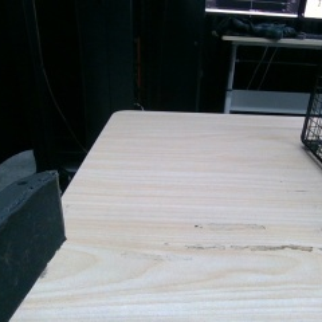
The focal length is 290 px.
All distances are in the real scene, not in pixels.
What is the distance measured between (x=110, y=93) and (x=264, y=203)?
4.635 ft

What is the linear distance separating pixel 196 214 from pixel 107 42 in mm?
1392

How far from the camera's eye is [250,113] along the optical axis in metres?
2.088

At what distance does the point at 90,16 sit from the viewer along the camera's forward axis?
55.06 inches

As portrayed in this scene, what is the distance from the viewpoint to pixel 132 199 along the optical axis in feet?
0.888

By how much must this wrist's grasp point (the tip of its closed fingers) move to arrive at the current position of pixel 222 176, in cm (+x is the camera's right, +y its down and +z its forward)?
(5.0, 0.9, 20.1)

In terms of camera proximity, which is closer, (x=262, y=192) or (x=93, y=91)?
(x=262, y=192)

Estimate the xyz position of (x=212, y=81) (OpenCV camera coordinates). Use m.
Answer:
(0.369, -0.566, 2.045)

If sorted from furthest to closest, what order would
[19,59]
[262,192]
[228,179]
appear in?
[19,59] > [228,179] > [262,192]

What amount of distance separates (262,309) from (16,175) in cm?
161.7

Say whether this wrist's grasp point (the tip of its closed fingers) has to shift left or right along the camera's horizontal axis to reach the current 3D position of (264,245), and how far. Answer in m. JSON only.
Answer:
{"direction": "right", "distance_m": 0.062}

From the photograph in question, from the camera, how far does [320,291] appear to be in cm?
17.8

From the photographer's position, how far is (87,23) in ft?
4.627

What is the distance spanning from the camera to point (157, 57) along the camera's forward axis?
5.735ft

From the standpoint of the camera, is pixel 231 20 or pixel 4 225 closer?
pixel 4 225

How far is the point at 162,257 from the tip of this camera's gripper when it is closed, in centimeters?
11.2

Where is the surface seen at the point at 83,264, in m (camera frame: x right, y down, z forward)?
(-0.051, 0.070, 0.198)

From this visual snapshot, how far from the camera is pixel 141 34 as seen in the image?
5.721 ft

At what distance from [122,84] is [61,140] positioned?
48.9cm

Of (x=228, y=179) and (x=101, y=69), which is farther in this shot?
(x=101, y=69)

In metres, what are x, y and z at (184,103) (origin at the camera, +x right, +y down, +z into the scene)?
(0.145, -0.345, 1.757)

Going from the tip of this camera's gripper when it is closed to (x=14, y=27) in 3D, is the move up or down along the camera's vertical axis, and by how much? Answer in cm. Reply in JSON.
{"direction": "up", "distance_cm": 56.2}

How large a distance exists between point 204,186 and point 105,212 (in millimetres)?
101

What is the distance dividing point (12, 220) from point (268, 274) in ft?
0.570

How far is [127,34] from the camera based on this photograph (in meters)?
1.450

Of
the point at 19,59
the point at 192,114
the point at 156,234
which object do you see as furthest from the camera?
the point at 19,59

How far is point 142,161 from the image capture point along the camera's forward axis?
1.121 ft
